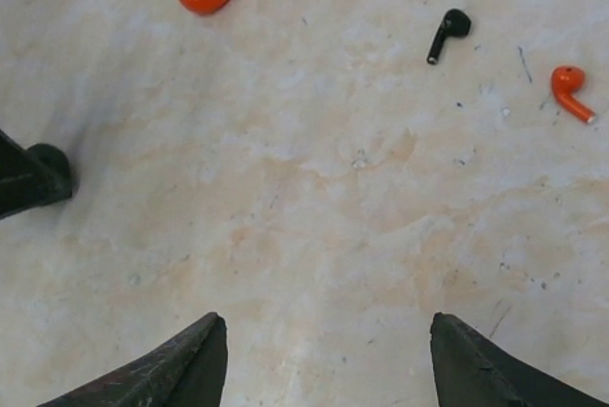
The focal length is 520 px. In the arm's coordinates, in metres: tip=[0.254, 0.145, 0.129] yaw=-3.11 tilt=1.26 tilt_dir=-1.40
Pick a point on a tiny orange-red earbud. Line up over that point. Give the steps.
Tiny orange-red earbud: pixel (568, 78)
Spot straight below the gripper: (435, 374)
Offset right in the picture ≈ 0.079 m
Offset up in the picture ≈ 0.135 m
Picture right, in the arm's axes = (cos(yaw), sin(yaw)) = (cos(-3.11), sin(-3.11)) = (-1.000, -0.032)
Picture up, in the arm's axes = (-sin(yaw), cos(yaw)) = (0.032, -1.000)
Move = offset right × picture right + offset up × picture up = 0.079 × (-1.000, -0.032) + 0.135 × (0.032, -1.000) = (-0.075, -0.138) m
Goal = tip + move = (0.254, 0.145) + (-0.075, -0.138) = (0.179, 0.007) m
Distance to move = √((-0.075)² + (-0.138)²) = 0.157 m
Lined up already (within 0.02 m)? 0.157 ≥ 0.02, so no
